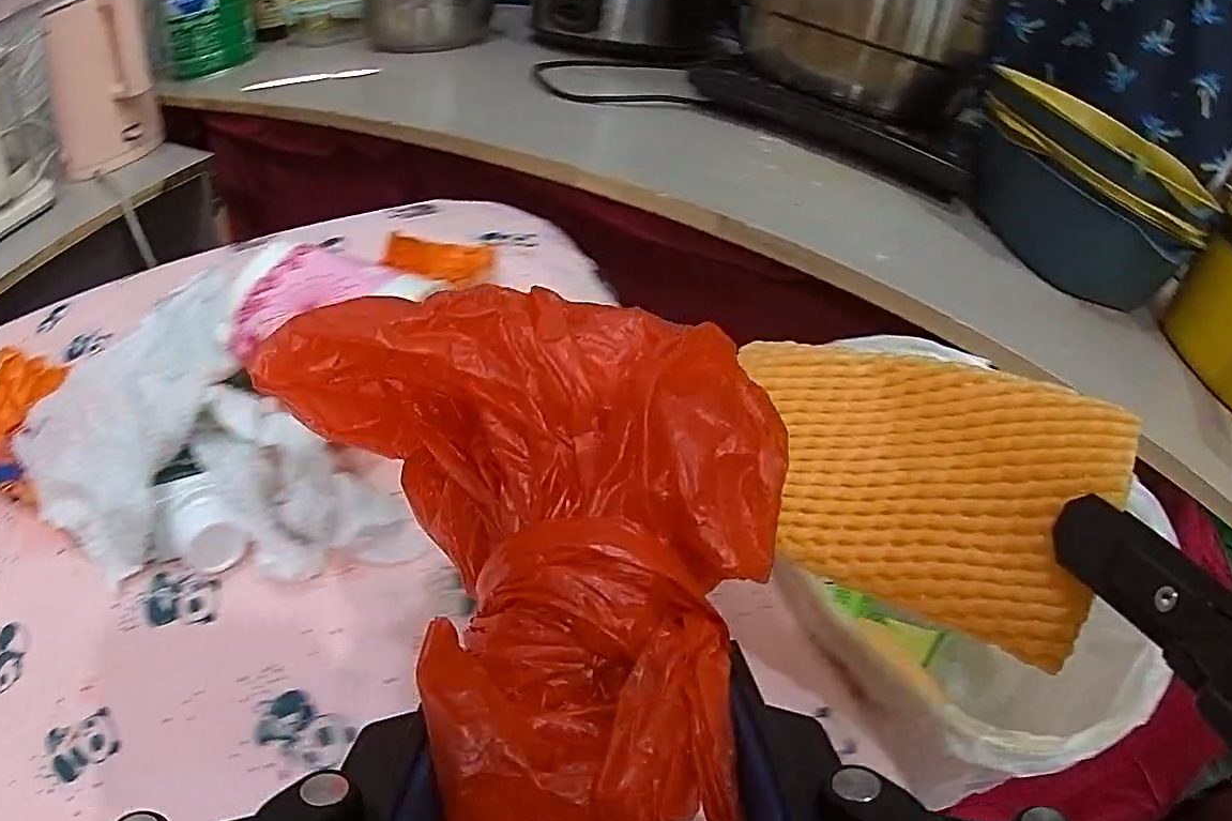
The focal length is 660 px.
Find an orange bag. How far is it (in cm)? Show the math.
Pixel: (593, 459)
Edges: (418, 687), (773, 548)
Span in pixels = √((773 - 418)² + (687 - 548)²) = 381 px
Real span ≈ 6.4 cm
Distance = focal length · real span / span in pixels = 660 · 6.4 / 381 = 11.1 cm
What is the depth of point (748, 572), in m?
0.110
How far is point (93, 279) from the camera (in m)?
0.539
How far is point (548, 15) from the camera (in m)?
0.642
